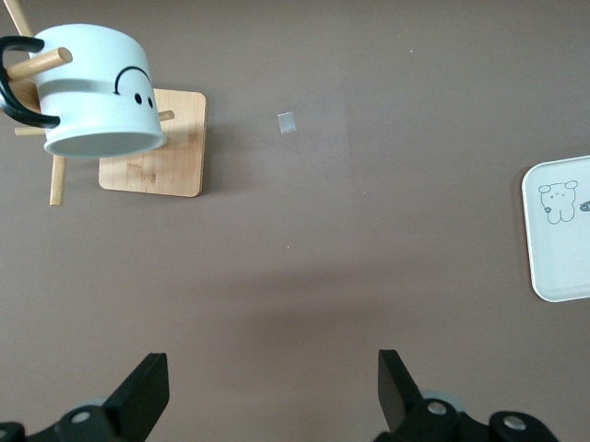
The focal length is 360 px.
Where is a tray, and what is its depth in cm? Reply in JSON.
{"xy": [556, 186], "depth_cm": 54.5}
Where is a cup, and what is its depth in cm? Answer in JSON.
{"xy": [97, 101], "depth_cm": 26.3}
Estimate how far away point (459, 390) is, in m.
0.579
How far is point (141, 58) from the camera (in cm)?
29.4
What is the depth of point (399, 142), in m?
0.547
